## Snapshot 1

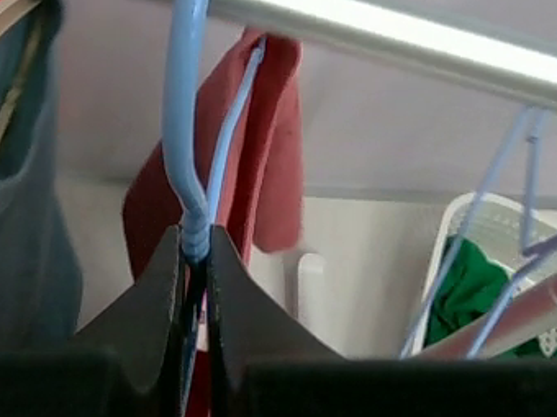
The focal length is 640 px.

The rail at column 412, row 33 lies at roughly 177 millimeters from the camera.
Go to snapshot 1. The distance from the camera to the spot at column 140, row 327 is 87 millimeters.
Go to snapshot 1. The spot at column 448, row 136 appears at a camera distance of 746 millimeters.
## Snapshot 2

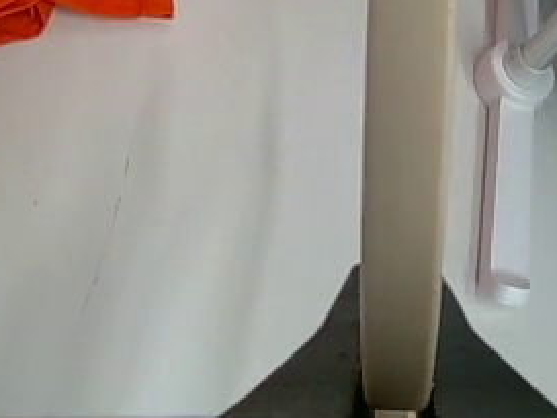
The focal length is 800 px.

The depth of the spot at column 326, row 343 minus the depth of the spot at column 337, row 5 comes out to -493 millimeters.
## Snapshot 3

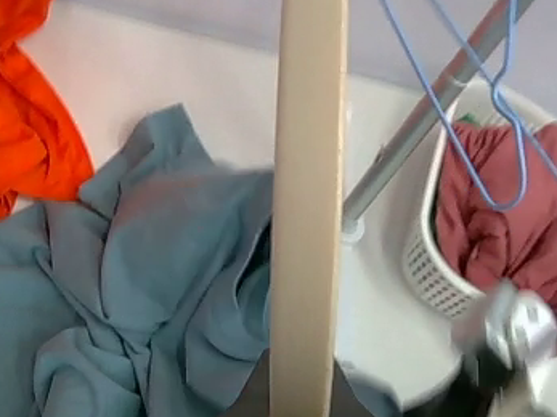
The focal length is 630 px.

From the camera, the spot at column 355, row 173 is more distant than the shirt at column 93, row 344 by 260 millimeters.
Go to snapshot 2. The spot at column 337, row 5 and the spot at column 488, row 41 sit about 128 millimeters from each other.
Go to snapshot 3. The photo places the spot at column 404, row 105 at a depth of 901 millimeters.
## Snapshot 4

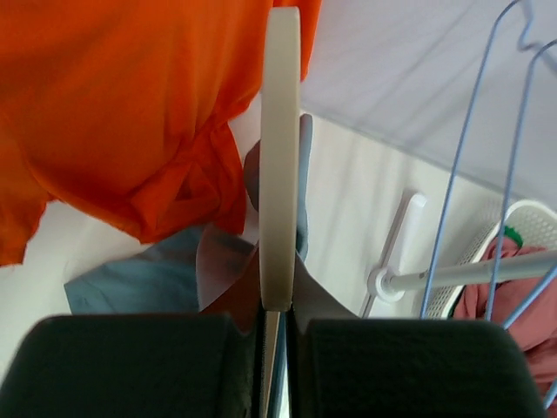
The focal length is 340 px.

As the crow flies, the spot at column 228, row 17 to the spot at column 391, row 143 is 434 millimeters.
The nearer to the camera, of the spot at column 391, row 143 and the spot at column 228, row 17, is the spot at column 228, row 17.
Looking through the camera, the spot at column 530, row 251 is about 545 millimeters away.
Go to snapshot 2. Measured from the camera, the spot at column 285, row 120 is 553 millimeters away.
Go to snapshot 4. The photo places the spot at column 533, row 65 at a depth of 432 millimeters.
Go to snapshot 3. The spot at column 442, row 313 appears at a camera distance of 712 millimeters.
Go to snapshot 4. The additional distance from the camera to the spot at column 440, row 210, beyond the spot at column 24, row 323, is 197 millimeters.
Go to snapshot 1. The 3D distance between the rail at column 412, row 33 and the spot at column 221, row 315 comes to 114 millimeters.
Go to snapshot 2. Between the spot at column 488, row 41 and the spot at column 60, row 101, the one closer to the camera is the spot at column 60, row 101.
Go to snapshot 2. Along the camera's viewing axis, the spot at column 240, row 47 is 564 millimeters out.
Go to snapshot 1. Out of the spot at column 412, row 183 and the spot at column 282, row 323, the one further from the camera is the spot at column 412, row 183.
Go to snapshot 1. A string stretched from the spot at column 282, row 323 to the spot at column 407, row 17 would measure 114 millimeters.
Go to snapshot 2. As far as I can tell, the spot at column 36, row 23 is 525 millimeters from the camera.
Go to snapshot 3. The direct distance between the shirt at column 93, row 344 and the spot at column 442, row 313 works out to 393 millimeters.
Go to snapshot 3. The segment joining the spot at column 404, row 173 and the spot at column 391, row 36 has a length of 190 millimeters.
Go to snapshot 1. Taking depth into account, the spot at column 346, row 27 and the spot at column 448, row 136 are 599 millimeters apart.
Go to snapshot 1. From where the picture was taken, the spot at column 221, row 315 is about 93 millimeters away.
